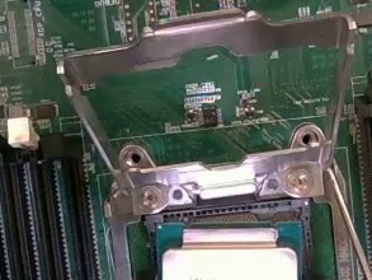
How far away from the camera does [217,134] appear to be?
159 mm

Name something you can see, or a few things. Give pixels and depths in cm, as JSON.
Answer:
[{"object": "socket", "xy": [299, 180], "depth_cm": 15.2}, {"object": "green motherboard", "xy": [204, 93], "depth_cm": 15.9}]

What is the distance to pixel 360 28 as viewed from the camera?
0.508 ft

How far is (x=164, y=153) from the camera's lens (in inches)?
6.33

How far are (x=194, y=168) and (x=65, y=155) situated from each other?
39 mm

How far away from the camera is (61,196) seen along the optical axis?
0.529ft

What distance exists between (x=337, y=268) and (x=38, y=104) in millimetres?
109

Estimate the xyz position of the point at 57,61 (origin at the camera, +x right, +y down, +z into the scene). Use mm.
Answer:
(-41, -25, 161)

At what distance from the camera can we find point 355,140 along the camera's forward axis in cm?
15.6

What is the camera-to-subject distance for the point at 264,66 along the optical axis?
0.517ft

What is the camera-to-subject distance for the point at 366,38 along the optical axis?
0.155 metres

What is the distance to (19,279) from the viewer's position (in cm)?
16.2

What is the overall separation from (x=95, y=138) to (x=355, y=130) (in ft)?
0.268

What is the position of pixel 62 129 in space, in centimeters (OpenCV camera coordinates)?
(-4.0, -0.3, 16.3)

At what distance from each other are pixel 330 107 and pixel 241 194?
0.039 meters
